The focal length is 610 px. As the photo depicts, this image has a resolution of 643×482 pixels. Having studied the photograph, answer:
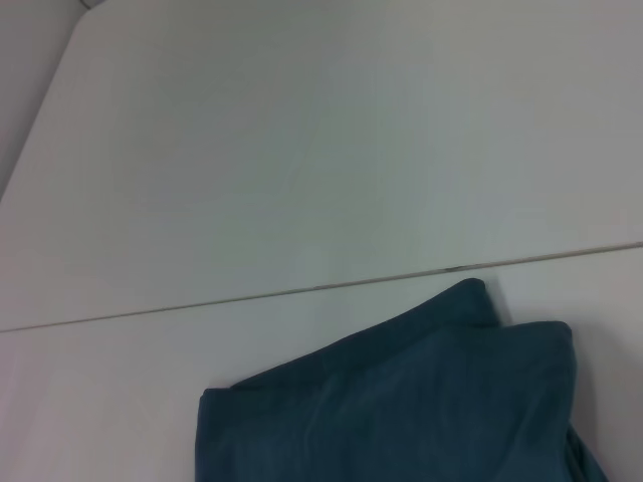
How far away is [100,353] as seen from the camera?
0.59 meters

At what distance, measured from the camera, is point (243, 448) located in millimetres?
444

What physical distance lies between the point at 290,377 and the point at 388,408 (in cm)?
8.6

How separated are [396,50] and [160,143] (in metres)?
0.31

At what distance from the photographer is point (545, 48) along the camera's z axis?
472mm

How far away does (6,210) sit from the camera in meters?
0.86

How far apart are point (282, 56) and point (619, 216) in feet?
1.36

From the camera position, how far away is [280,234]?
0.53m

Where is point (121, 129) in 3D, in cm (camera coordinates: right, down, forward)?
(-26.9, -14.8, 79.5)

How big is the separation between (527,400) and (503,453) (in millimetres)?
33

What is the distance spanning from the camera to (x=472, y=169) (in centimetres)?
45.3

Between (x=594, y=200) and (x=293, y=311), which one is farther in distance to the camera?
(x=293, y=311)

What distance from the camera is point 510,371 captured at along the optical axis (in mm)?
364

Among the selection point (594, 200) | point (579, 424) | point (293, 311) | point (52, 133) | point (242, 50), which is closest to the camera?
point (579, 424)

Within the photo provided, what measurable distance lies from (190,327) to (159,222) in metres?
0.15

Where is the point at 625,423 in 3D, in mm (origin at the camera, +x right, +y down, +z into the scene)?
(155, 94, 320)

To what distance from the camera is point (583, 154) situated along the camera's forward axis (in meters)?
0.41

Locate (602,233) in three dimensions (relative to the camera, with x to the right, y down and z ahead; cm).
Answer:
(16.8, -0.6, 37.6)

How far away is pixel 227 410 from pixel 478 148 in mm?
276

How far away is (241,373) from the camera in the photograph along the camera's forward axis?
1.576 feet

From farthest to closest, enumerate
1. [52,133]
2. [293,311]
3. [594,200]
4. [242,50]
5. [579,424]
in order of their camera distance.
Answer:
1. [52,133]
2. [242,50]
3. [293,311]
4. [594,200]
5. [579,424]

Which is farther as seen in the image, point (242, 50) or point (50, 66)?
point (50, 66)

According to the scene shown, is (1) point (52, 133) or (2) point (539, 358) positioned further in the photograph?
(1) point (52, 133)
